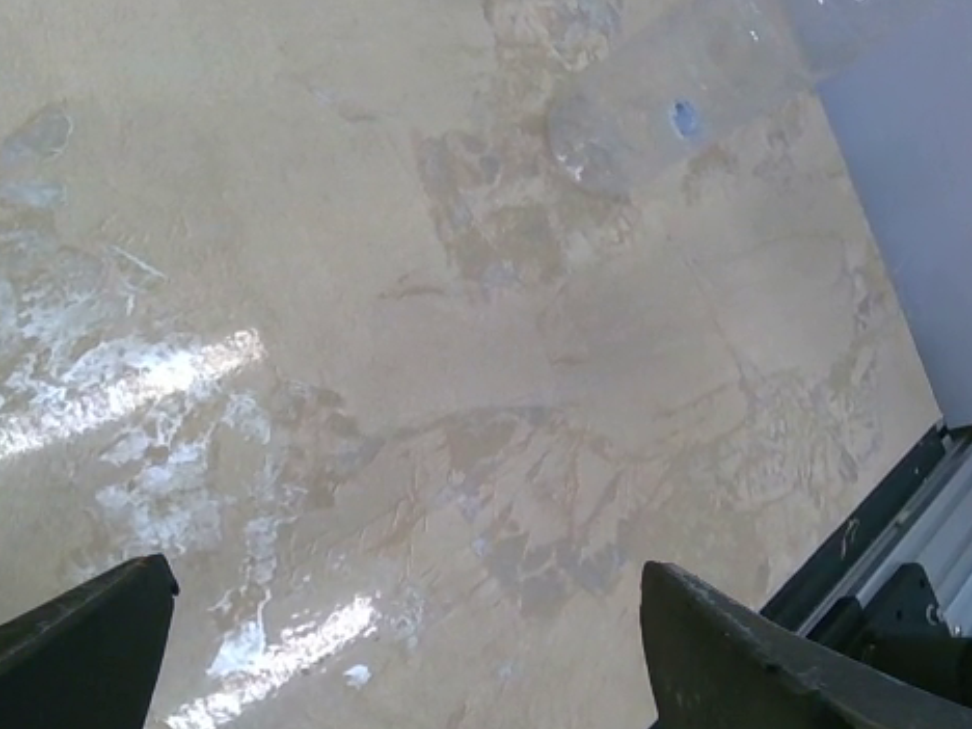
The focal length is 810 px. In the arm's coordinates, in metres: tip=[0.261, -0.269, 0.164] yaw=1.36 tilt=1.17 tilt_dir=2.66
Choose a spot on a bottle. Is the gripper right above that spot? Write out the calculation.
Bottle: pixel (788, 19)
Spot straight below the gripper: (174, 613)
Gap right in the image ≈ 0.187 m
Gap up in the image ≈ 0.233 m
Image right, in the arm's axes = (cos(yaw), sin(yaw)) = (cos(1.36), sin(1.36)) = (0.209, 0.978)
Image up, in the arm's axes = (-sin(yaw), cos(yaw)) = (-0.978, 0.209)
Move = gap right × image right + gap up × image up = 0.187 × (0.209, 0.978) + 0.233 × (-0.978, 0.209) = (-0.189, 0.232) m
Target = tip + move = (0.261, -0.269) + (-0.189, 0.232) = (0.072, -0.037) m
Distance to move = √((-0.189)² + 0.232²) = 0.299 m
Lined up (within 0.02 m)? 0.299 ≥ 0.02, so no
